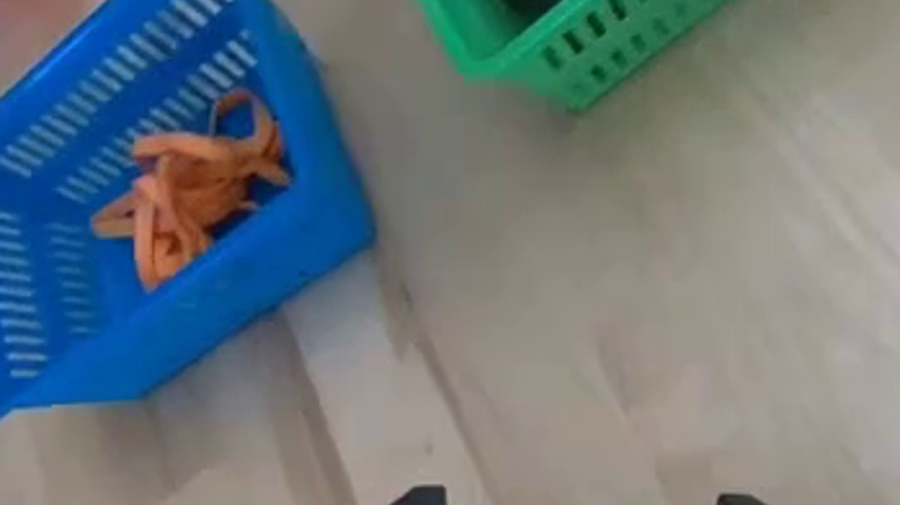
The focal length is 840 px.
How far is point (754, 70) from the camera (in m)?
0.24
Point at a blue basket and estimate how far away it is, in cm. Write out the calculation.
Pixel: (125, 78)
Endpoints: (34, 70), (216, 342)
Size in the image = √((216 − 34)² + (342 − 70)²) = 327 px
Real size ≈ 11.6 cm
Depth = focal length × real size / size in the image = 840 × 11.6 / 327 = 29.8 cm
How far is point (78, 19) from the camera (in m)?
0.38
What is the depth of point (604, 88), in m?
0.25
